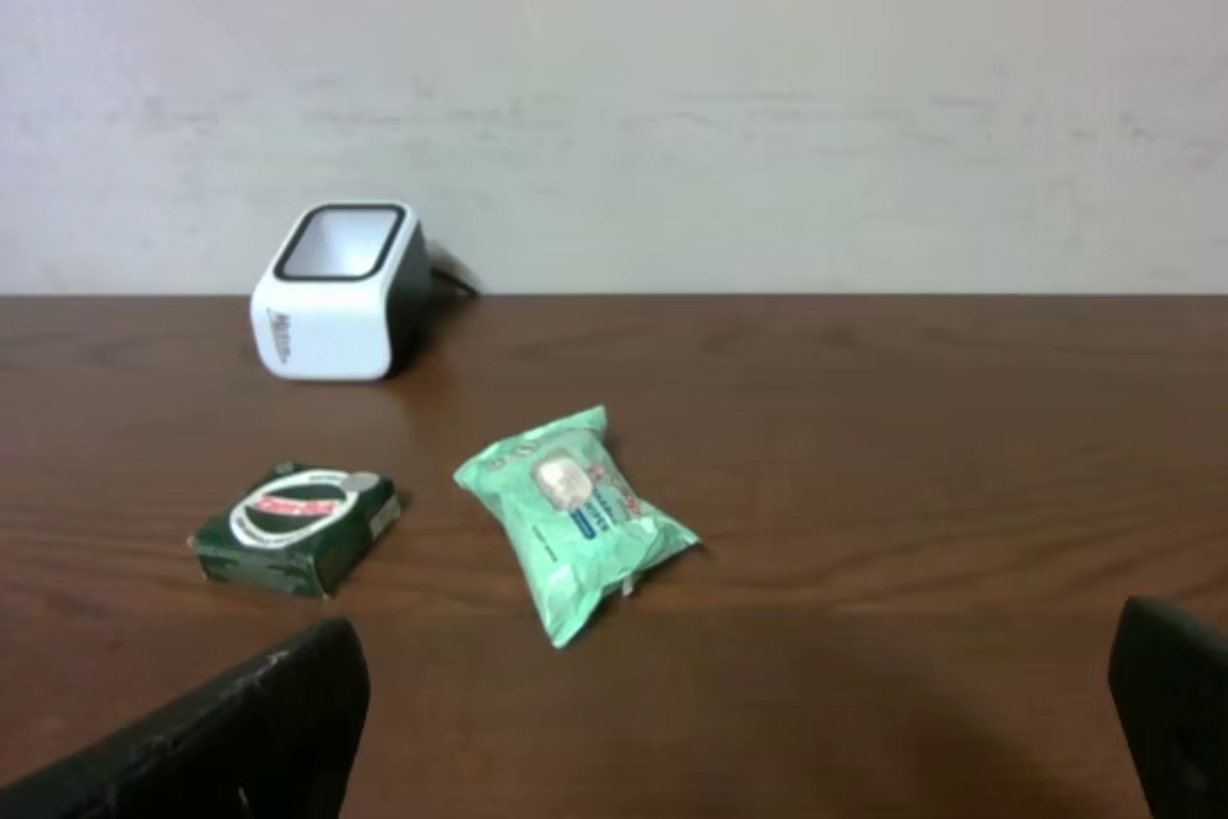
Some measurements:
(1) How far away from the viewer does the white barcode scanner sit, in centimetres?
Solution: 46.0
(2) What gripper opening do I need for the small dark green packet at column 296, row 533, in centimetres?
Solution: 7.0
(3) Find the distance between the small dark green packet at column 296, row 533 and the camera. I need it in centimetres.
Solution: 32.1
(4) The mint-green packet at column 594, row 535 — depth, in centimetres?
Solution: 31.4
